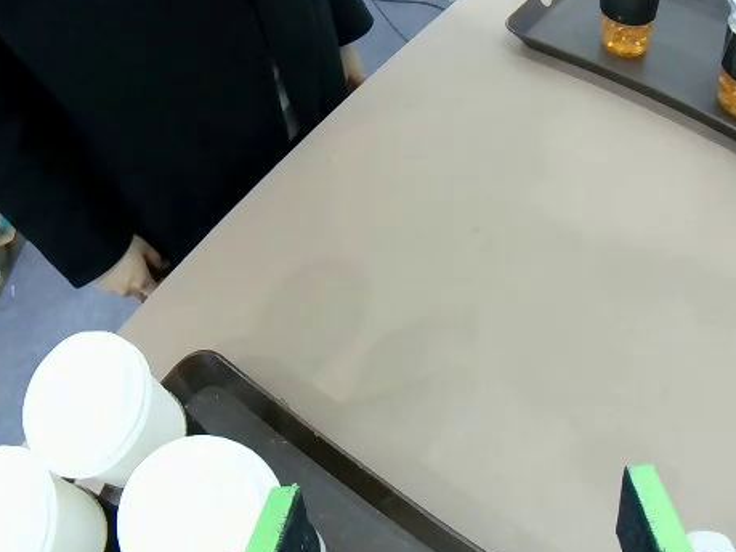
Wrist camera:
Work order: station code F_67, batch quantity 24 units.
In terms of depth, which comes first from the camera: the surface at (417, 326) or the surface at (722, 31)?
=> the surface at (417, 326)
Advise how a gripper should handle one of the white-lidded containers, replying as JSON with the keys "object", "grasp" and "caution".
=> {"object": "white-lidded container", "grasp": "close gently around the sides, below the lid", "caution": "keep it upright and avoid knocking the neighbouring containers"}
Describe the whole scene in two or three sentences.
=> A pale beige table holds a dark tray with white-lidded containers at the lower left and another dark tray with small black-topped containers of something orange at the upper right. A person in dark clothing stands beside the table, and green-tipped gripper fingers show at the bottom edge. The middle of the table is clear.
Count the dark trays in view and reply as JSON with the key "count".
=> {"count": 2}
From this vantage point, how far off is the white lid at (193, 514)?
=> about 26.3cm
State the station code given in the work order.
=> The station code is F_67.
